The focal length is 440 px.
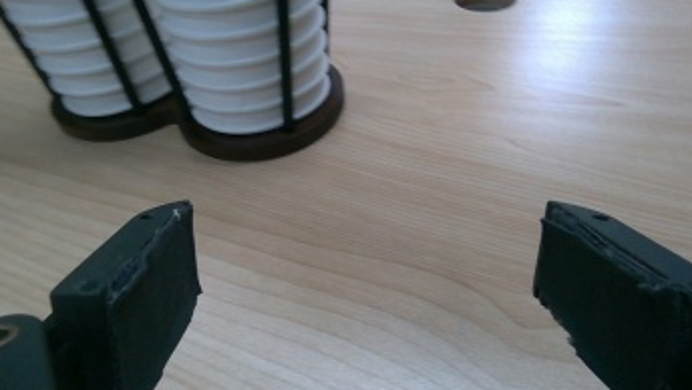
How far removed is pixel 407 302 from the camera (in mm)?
180

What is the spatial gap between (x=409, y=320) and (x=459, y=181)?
0.083 m

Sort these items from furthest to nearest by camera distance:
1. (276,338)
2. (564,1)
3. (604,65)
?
(564,1)
(604,65)
(276,338)

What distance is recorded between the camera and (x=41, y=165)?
263mm

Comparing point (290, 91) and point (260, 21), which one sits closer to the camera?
point (260, 21)

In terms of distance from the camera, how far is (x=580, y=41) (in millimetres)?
311

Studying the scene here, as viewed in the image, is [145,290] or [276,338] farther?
[276,338]

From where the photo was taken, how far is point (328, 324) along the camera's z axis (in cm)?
17.6

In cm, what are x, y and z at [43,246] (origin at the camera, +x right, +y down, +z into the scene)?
(-15.6, 2.6, 21.6)

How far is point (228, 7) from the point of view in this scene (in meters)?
0.194

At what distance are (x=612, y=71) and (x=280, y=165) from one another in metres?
0.217

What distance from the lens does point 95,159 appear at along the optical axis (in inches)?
10.33

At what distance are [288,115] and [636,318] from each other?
0.639 ft

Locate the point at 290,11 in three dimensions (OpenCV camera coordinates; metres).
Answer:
(-0.027, -0.088, 0.208)

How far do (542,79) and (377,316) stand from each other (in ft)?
0.648

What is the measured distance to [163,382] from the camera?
163 mm

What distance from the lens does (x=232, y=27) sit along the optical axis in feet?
0.663

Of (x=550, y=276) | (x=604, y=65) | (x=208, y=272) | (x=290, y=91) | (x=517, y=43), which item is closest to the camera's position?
(x=550, y=276)

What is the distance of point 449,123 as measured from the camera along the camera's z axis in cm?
25.9

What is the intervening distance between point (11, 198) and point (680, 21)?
1.490ft

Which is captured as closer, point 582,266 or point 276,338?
point 582,266

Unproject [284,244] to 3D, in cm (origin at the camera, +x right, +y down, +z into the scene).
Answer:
(-2.9, 2.3, 20.6)

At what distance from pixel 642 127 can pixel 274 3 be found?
20.6cm
